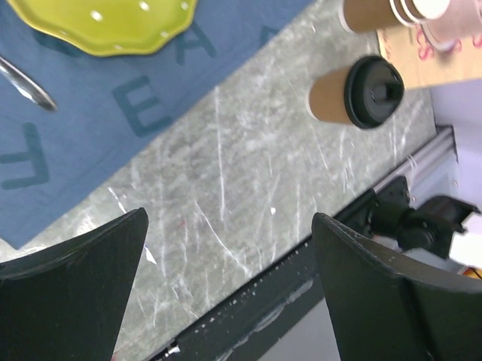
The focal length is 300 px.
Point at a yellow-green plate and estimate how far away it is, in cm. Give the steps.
Pixel: (106, 22)
Endpoints: (32, 28), (187, 28)
Size in pixels = 187 − 32 = 155 px
True size ≈ 13.6 cm
Depth = focal length × true size ÷ size in pixels = 300 × 13.6 ÷ 155 = 26.3 cm
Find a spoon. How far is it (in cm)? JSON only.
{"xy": [22, 83], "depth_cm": 25.9}
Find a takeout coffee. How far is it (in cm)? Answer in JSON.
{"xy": [354, 92], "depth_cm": 33.9}
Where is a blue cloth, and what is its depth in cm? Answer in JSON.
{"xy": [114, 105], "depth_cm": 30.0}
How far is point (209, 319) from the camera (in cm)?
39.9
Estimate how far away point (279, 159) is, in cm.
41.9
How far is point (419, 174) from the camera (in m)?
0.594
